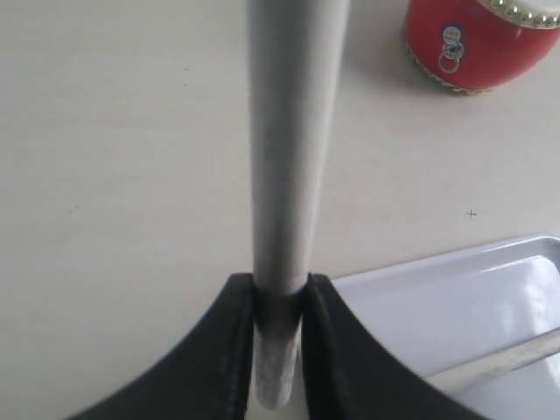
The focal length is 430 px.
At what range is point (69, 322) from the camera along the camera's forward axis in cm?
27.3

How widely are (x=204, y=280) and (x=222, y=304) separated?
0.213m

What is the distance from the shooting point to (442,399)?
0.065m

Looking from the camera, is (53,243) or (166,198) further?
(166,198)

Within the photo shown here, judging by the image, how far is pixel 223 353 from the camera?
0.077 meters

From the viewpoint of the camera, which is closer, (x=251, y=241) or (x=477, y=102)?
(x=251, y=241)

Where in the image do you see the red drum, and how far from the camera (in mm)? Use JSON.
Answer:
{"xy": [477, 45], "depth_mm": 369}

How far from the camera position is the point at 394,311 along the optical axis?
12.68 inches

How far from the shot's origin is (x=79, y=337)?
0.270 meters

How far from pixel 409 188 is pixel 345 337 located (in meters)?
0.308

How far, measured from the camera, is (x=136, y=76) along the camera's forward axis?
363 mm

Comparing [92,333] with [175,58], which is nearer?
[92,333]

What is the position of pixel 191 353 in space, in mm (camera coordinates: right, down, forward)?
(-15, 29, 76)

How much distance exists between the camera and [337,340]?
3.25 inches

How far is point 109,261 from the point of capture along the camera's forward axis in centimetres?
29.4

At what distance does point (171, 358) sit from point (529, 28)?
0.389 m

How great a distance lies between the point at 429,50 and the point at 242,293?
0.370 meters

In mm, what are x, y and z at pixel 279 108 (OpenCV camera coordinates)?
(0, -13, 68)
